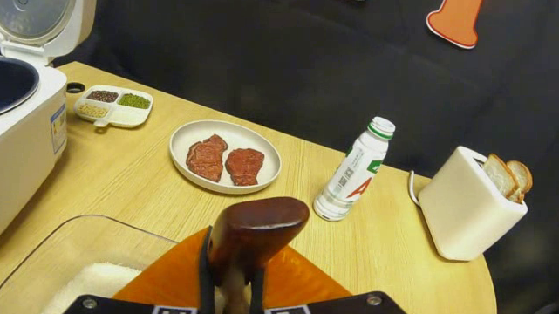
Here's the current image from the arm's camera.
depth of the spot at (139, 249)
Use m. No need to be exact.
Approximately 0.29 metres
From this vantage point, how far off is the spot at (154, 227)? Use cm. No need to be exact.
Approximately 33 centimetres
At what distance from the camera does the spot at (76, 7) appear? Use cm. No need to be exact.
Approximately 21 centimetres
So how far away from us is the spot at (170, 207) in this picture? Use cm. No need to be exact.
Approximately 37 centimetres
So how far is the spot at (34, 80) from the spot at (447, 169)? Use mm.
Approximately 716 millimetres
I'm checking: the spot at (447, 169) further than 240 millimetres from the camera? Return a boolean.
True
